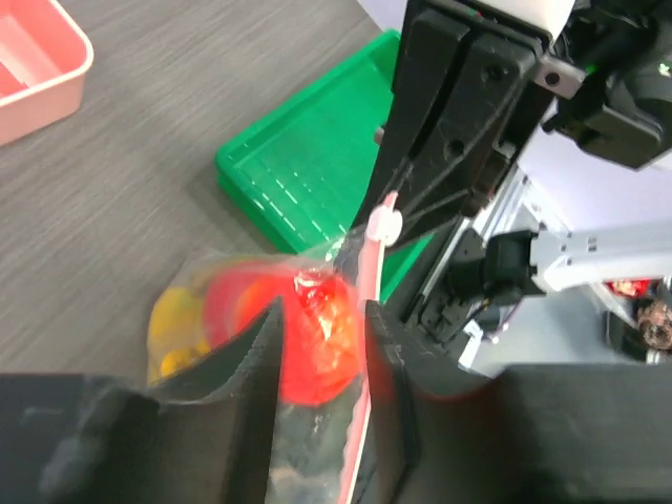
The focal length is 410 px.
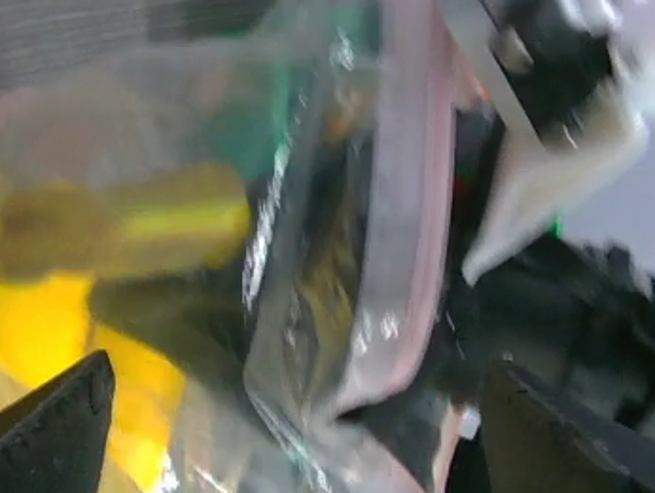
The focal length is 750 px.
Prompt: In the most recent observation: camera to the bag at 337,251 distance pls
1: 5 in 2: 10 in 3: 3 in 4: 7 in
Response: 4

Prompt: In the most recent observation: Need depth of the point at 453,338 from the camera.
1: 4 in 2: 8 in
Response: 2

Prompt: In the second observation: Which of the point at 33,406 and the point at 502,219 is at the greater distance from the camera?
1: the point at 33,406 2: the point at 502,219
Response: 2

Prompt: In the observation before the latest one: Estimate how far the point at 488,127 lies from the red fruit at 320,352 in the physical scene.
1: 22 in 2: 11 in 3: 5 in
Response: 3

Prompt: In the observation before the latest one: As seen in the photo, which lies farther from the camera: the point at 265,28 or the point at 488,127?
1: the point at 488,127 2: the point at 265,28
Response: 2

